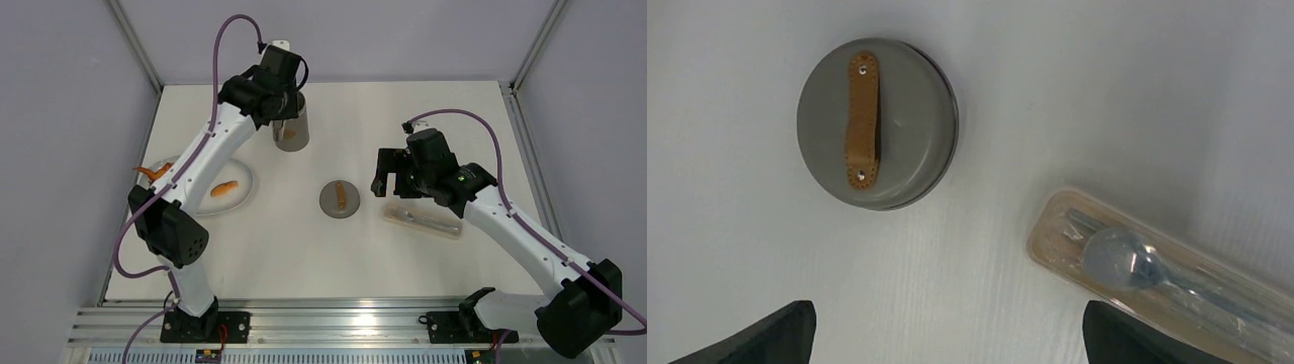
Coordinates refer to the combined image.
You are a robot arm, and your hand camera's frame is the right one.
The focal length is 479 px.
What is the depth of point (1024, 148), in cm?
29.3
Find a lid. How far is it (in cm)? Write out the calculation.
Location: (913, 122)
Endpoints: (877, 38), (877, 211)
Apparent span = 211 - 38 = 173 px
True span ~ 10.6 cm
Distance = focal length * true span / apparent span = 479 * 10.6 / 173 = 29.3 cm
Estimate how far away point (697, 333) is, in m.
0.39
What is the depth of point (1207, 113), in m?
0.26
